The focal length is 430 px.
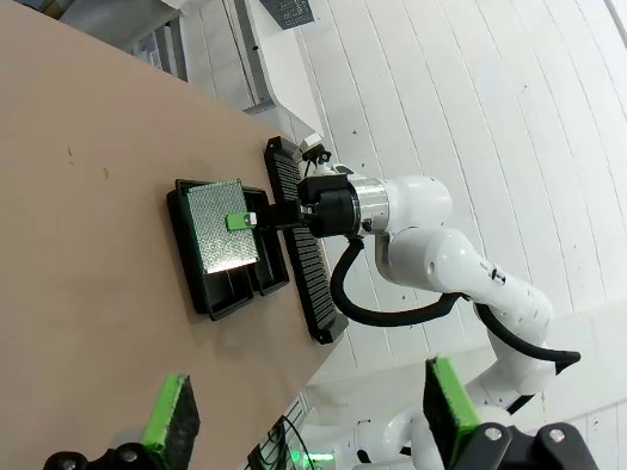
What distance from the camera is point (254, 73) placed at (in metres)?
1.255

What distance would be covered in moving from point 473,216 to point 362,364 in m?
0.927

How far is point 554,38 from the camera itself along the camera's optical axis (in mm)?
1867

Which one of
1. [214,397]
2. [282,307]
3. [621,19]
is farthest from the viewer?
[621,19]

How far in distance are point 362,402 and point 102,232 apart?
1953 millimetres

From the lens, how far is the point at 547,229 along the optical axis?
6.174 ft

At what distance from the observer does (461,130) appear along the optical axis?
2020 millimetres

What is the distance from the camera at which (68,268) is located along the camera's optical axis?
0.362 meters

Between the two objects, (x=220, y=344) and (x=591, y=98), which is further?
(x=591, y=98)

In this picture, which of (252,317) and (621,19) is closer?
(252,317)

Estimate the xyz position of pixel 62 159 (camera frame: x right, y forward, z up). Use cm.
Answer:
(-25.5, 38.4, 7.8)

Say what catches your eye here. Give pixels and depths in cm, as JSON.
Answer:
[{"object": "tan tabletop", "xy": [50, 187], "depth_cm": 36.2}]

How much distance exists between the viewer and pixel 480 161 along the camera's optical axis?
199.0 cm

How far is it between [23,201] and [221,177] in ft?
1.379

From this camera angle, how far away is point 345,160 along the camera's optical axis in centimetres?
218.2

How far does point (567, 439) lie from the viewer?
86mm

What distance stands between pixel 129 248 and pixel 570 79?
2.221 metres

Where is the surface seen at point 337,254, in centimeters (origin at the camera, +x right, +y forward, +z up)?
(12.1, 218.8, -10.0)
